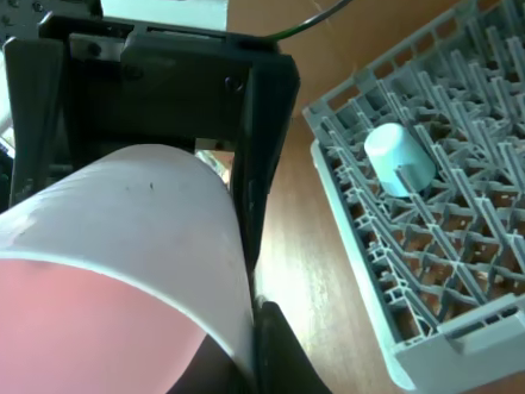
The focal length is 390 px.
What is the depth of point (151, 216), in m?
0.079
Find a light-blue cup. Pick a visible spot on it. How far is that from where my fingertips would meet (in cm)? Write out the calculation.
Where the fingertips would meet: pixel (249, 320), depth: about 9.5 cm
Light-blue cup: pixel (400, 160), depth: about 50.5 cm
Ahead = object depth - fingertip depth = 50.5 - 9.5 = 41.0 cm
Right of the fingertips: about 19.7 cm
Down from the fingertips: about -5.9 cm
Total distance = sqrt(ahead^2 + right^2 + down^2) = sqrt(41.0^2 + 19.7^2 + (-5.9)^2) = 45.9 cm
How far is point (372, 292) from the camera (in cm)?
47.1
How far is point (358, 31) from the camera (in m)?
0.834
